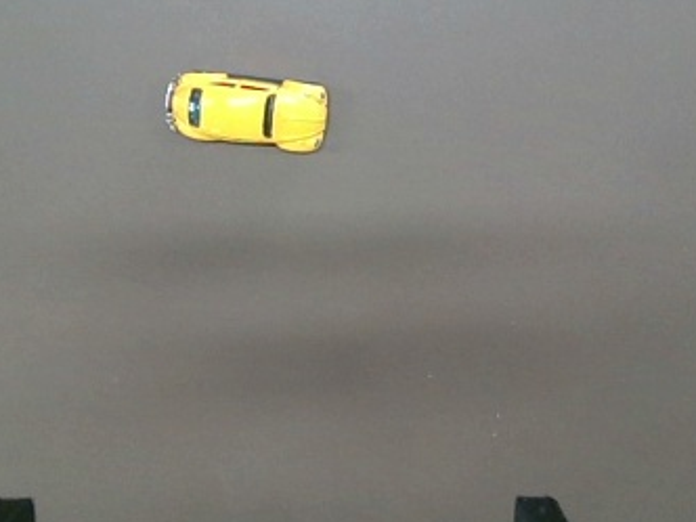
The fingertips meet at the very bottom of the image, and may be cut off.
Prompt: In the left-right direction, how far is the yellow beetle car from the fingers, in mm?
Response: left by 70

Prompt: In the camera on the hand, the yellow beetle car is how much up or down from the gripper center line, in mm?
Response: up by 97

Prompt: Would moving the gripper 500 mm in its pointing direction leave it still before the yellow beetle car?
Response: No.

